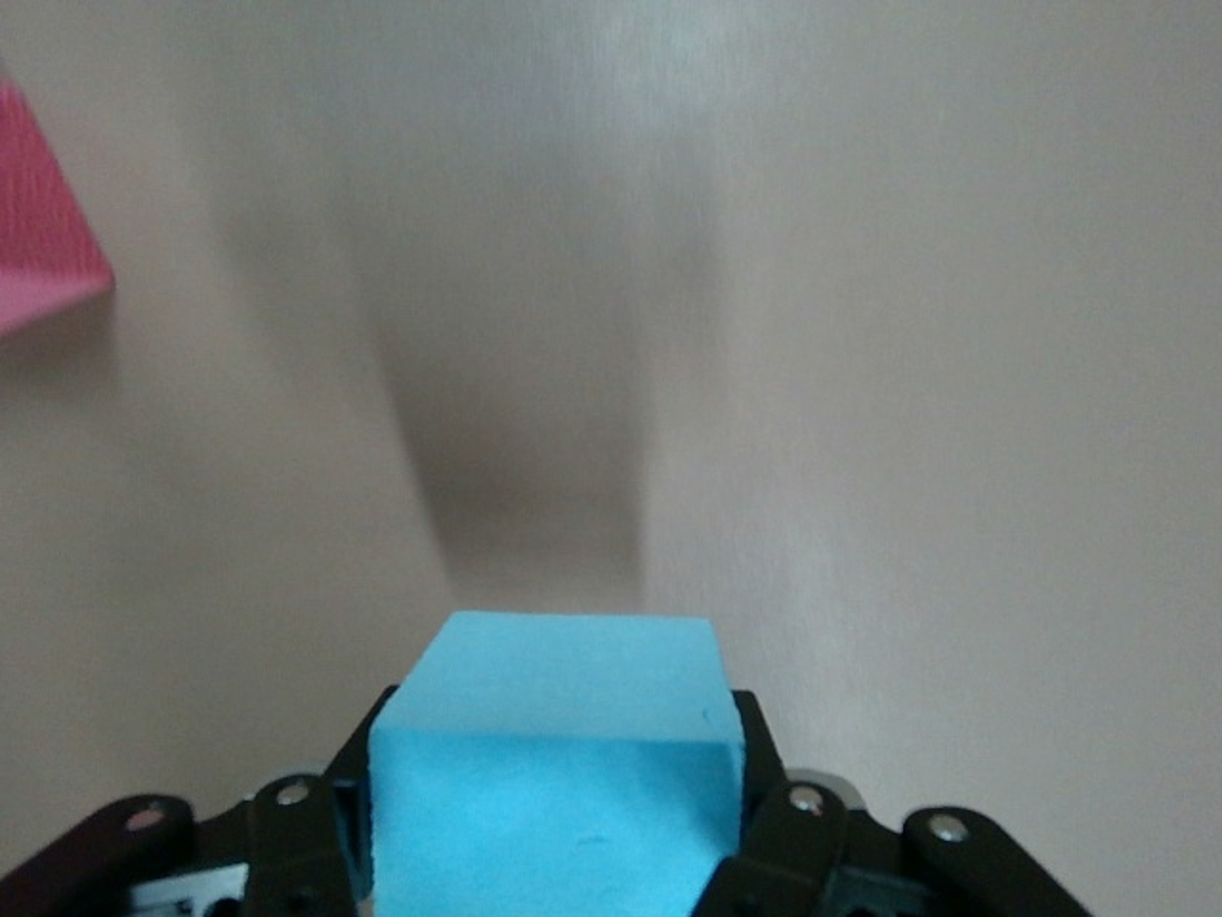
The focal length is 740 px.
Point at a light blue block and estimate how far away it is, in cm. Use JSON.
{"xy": [558, 753], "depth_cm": 11.7}
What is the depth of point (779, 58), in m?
0.210
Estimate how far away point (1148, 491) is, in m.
0.236
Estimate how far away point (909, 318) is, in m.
0.225
